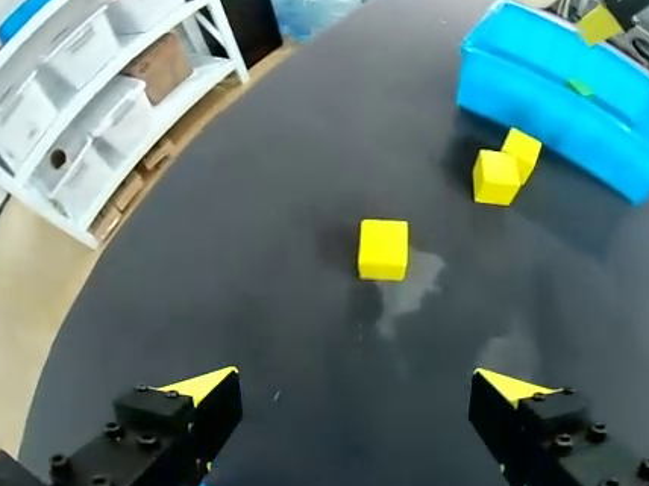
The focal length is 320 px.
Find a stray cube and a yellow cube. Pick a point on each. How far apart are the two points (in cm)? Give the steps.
Stray cube: at (519, 146), depth ≈ 22.2 cm
Yellow cube: at (381, 259), depth ≈ 19.7 cm
Offset in the image plane ≈ 14.8 cm
Depth offset = 22.2 - 19.7 = 2.5 cm
Straight-line distance = √(offset in the image plane² + depth offset²) = √(14.8² + 2.5²) = 15.0 cm
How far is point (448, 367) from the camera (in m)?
0.196
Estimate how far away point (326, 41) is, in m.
0.343
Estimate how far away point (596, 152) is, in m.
0.215
